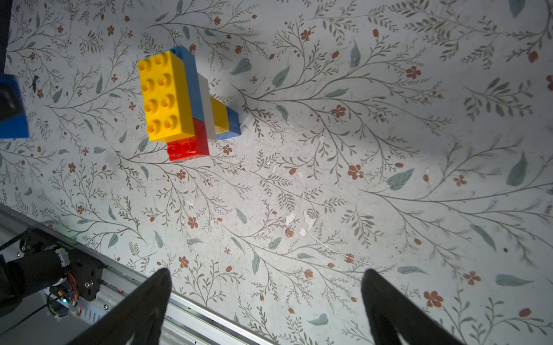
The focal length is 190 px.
Would the yellow brick located at <170, 126> survive a crop that discards everything to the left of the gripper? Format: JSON Answer: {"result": "no"}
Measuring sideways from the yellow brick located at <170, 126>, which edge of the frame, left or right, could a ruler reach only in the longest distance? Format: JSON Answer: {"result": "right"}
From the camera's view, to sweep the blue block located at <179, 51> away from the gripper, do you sweep to the left? Format: JSON Answer: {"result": "yes"}
Moving the blue block located at <179, 51> the greatest distance sideways to touch a side border, which border, right or left, would it touch? Format: JSON Answer: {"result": "right"}
